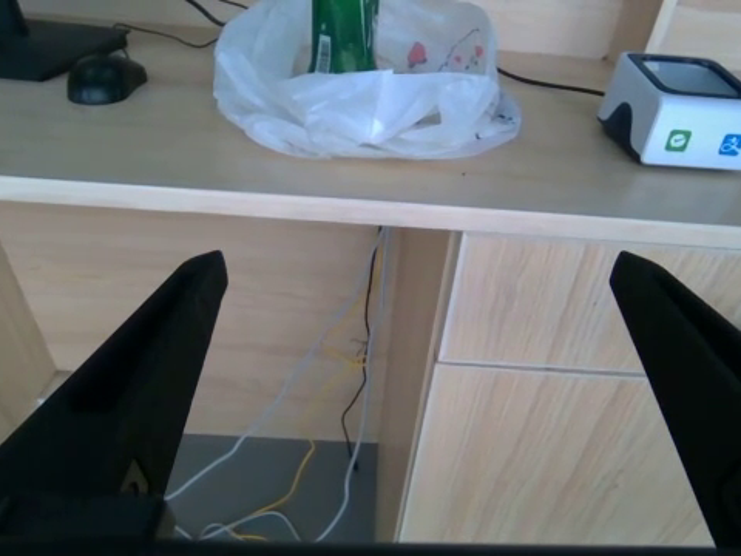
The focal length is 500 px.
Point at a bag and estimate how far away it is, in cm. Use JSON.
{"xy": [422, 108], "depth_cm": 30.8}
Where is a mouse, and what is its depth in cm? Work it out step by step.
Position in the image: (105, 76)
Endpoints: (68, 79), (147, 79)
Size in pixels = 147 − 68 = 79 px
True size ≈ 6.8 cm
Depth = focal length × true size / size in pixels = 500 × 6.8 / 79 = 43.0 cm
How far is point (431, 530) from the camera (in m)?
0.58
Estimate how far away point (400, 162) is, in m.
0.37
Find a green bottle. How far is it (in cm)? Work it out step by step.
Position in the image: (343, 53)
Endpoints: (313, 36), (375, 37)
Size in pixels = √((375 − 313)² + (37 − 36)²) = 62 px
True size ≈ 5.3 cm
Depth = focal length × true size / size in pixels = 500 × 5.3 / 62 = 42.7 cm
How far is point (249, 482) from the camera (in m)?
1.11
